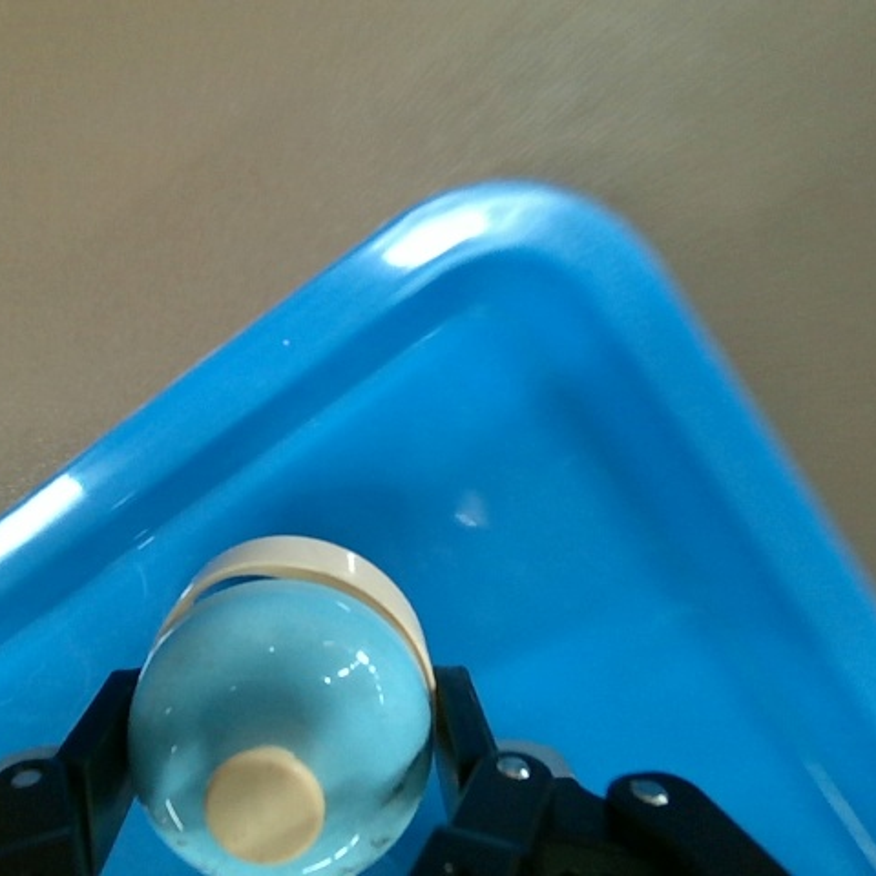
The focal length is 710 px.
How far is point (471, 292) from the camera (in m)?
0.159
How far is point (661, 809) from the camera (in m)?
0.099
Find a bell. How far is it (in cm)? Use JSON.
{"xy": [280, 730], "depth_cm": 11.7}
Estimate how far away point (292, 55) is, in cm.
16.7
